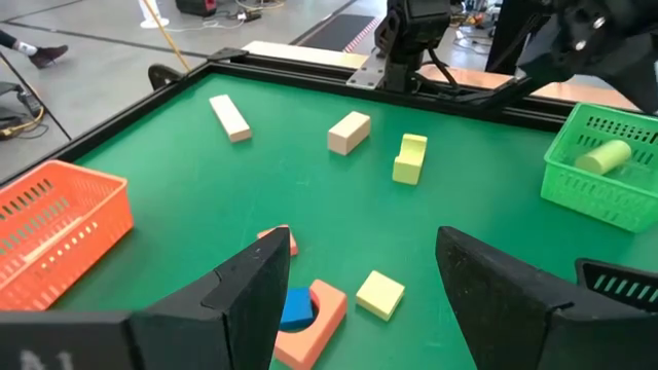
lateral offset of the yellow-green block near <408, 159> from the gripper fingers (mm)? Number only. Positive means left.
-78
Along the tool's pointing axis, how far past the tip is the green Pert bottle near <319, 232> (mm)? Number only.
Not in this picture.
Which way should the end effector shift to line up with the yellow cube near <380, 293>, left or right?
right
